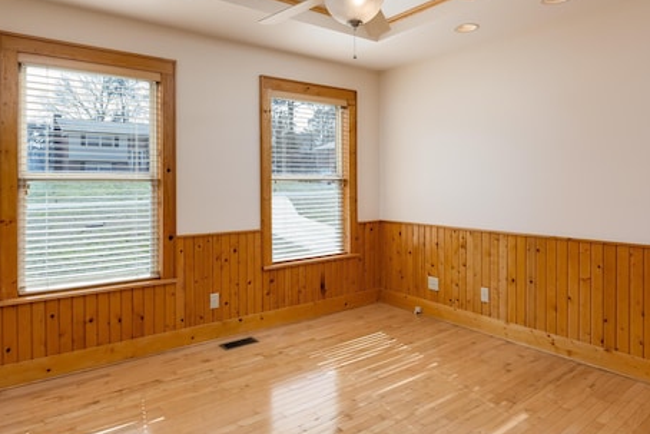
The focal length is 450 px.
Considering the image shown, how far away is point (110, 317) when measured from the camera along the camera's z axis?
3.42 m

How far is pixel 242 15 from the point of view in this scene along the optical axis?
10.6ft

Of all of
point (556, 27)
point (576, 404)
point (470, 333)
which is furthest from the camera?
point (470, 333)

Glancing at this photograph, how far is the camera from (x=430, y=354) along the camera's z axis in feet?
12.0

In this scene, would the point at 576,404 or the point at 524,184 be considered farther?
the point at 524,184

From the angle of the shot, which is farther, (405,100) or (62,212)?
(405,100)

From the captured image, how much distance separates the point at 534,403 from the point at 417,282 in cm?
200

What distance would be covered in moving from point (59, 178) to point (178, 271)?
1.14m

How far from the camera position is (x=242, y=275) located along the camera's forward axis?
4120 millimetres

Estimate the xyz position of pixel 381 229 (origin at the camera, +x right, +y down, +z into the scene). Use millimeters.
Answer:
(650, 135, 5207)

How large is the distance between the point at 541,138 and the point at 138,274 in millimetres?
3422

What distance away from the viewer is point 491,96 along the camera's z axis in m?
3.98

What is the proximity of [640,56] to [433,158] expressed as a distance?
1.93 metres

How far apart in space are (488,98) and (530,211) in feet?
3.52

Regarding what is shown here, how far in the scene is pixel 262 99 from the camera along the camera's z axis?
409 cm

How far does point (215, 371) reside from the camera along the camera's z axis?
3.32 meters

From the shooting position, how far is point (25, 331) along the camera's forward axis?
3089mm

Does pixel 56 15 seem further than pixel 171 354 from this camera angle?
No

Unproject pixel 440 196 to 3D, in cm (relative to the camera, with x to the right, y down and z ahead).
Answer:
(116, -21, 452)

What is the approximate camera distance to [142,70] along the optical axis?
342 cm

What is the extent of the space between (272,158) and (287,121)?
0.41 meters

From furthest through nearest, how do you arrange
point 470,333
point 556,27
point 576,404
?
point 470,333 → point 556,27 → point 576,404

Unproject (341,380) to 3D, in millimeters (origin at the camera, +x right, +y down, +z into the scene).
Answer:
(112, 1107, 3182)
